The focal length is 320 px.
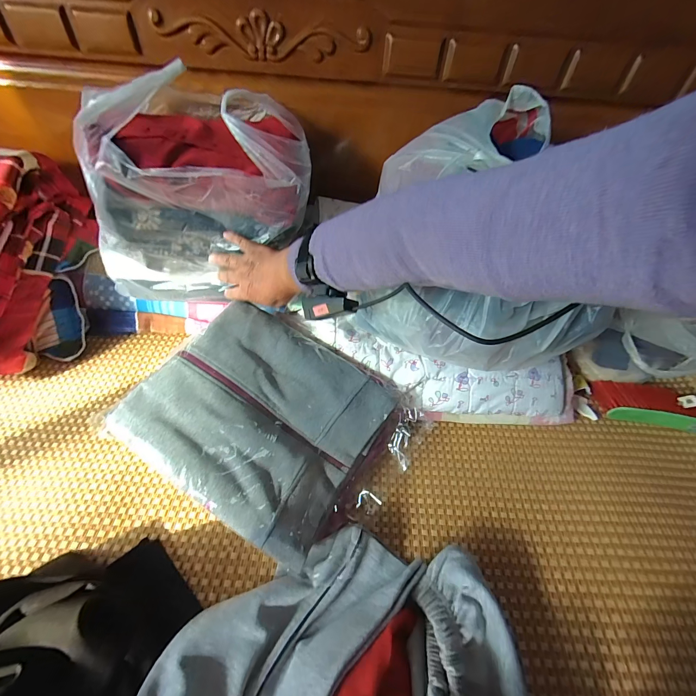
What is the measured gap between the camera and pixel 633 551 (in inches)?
17.40

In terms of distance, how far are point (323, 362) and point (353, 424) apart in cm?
10.4

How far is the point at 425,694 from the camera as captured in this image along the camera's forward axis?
1.056 ft

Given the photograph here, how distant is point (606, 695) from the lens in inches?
14.11

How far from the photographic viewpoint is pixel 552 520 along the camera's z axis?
47.4 cm

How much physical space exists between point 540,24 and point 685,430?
714 mm

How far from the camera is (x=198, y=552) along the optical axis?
420mm

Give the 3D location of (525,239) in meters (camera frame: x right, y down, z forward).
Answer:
(0.112, -0.068, 0.198)

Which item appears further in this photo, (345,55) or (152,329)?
(152,329)

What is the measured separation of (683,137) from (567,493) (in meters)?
0.523

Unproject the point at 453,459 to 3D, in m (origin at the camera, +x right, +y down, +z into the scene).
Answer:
(0.177, 0.187, 0.530)

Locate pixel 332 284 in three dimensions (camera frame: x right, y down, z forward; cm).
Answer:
(-1.8, -7.5, 37.6)

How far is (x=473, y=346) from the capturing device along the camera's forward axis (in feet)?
1.293

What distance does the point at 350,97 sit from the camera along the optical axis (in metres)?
0.540

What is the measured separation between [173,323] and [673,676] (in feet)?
2.936

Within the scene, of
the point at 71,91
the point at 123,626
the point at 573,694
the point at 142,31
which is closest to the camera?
the point at 123,626

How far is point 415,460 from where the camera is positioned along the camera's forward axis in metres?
0.529

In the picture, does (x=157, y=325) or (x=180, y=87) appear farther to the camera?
(x=157, y=325)

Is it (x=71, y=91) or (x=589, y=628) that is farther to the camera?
(x=71, y=91)

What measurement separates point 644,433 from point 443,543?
16.74 inches

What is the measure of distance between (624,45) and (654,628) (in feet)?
2.687

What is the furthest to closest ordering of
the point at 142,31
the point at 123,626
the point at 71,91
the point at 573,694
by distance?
the point at 71,91
the point at 142,31
the point at 573,694
the point at 123,626

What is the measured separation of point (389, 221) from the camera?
0.935 ft
